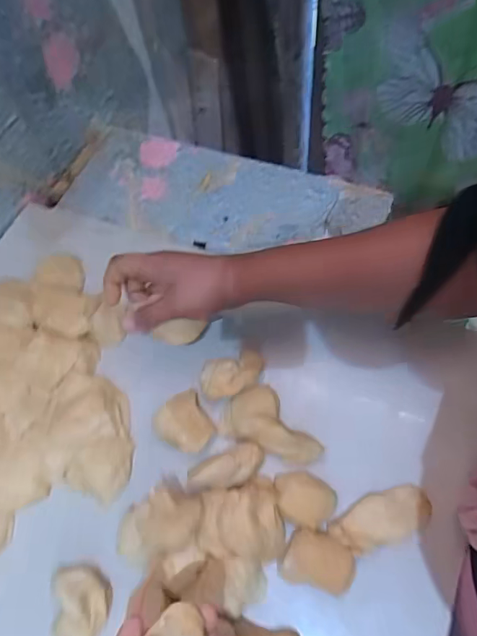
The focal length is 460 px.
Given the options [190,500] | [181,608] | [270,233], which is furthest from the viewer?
[270,233]

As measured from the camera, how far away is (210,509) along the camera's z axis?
1.238 ft

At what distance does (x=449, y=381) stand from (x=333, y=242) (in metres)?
0.179

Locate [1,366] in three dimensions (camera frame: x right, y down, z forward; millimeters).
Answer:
(-241, 53, 472)

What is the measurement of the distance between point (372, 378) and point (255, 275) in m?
0.160

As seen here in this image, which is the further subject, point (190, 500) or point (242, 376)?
point (242, 376)

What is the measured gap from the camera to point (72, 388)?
0.460 meters

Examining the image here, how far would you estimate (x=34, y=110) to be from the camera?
58.9cm

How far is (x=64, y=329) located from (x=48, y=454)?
0.133 metres

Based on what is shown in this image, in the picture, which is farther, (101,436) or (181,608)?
(101,436)

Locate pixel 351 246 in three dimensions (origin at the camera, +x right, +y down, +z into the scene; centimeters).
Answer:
(9.8, -5.9, 40.0)

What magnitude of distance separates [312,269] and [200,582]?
280 mm

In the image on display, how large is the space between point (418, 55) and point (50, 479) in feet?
2.675

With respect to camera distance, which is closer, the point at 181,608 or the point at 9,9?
the point at 181,608

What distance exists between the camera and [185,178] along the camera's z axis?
0.628m

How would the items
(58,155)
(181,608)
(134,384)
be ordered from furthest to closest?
(58,155) > (134,384) > (181,608)

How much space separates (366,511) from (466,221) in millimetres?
256

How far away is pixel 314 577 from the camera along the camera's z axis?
35.4cm

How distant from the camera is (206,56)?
837 mm

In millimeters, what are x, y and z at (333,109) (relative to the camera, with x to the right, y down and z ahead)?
(194, -409, 954)

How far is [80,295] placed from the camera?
0.512 metres

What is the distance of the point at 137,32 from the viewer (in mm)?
737

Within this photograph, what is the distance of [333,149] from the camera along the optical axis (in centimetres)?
104.3
